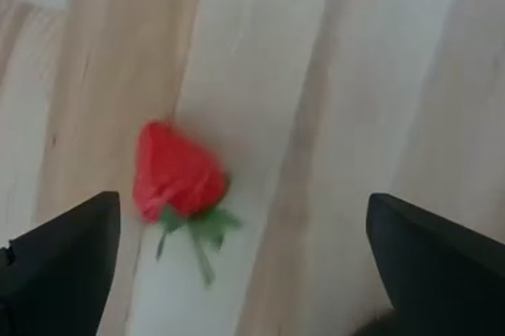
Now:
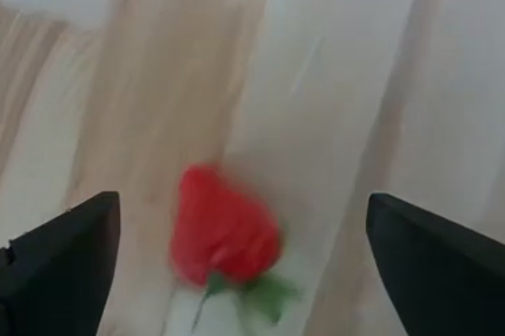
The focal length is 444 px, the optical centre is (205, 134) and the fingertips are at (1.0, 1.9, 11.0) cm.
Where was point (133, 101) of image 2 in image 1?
[95, 70]
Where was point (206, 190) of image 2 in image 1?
[161, 141]
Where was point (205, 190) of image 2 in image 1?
[160, 141]
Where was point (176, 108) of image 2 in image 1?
[132, 74]
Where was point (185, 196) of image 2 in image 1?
[143, 147]
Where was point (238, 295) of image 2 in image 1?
[192, 227]
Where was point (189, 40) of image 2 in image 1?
[139, 15]
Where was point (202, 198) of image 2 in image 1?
[158, 148]
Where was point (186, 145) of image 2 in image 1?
[142, 105]
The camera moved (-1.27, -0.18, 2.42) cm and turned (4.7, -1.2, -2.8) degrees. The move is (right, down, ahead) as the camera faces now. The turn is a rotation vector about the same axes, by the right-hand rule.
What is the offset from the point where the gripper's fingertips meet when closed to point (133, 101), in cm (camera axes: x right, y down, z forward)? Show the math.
Match in image 1: (95, 70)
Lens distortion: small
Corrected for the turn = (95, 70) rotated by (-4.7, 1.2, 2.8) degrees = (108, 102)
Parallax in x = 108 - 133 = -25 px
Pixels from centre = 108 - 205 = -97 px
Depth = (focal length · move right - pixels from centre · move ahead) / parallax = (444 · (-1.27) - (-97) · 2.42) / (-25) = (-563.88 - (-234.74)) / (-25) = -329.14 / (-25) = 13.2 cm
Right of the camera = (x - centre x) · depth / focal length = (133 - 205) · 13.2 / 444 = -2.1 cm
Down from the camera = (y - centre y) · depth / focal length = (101 - 134) · 13.2 / 444 = -1.0 cm
Offset = (right, down, depth) - fingertips = (-2.1, -1.0, 13.2) - (1.0, 1.9, 11.0) = (-3.1, -2.9, 2.2) cm
Would the fingertips close on that exact spot? no
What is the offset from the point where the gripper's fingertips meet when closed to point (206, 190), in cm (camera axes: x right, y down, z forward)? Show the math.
Match in image 1: (161, 141)
Lens distortion: small
Corrected for the turn = (161, 141) rotated by (-4.7, 1.2, 2.8) degrees = (169, 176)
Parallax in x = 169 - 206 = -37 px
Pixels from centre = 169 - 205 = -36 px
Depth = (focal length · move right - pixels from centre · move ahead) / parallax = (444 · (-1.27) - (-36) · 2.42) / (-37) = (-563.88 - (-87.12)) / (-37) = -476.76 / (-37) = 12.9 cm
Right of the camera = (x - centre x) · depth / focal length = (206 - 205) · 12.9 / 444 = 0.0 cm
Down from the camera = (y - centre y) · depth / focal length = (190 - 134) · 12.9 / 444 = 1.6 cm
Offset = (right, down, depth) - fingertips = (0.0, 1.6, 12.9) - (1.0, 1.9, 11.0) = (-1.0, -0.3, 1.9) cm
Would the fingertips close on that exact spot? no
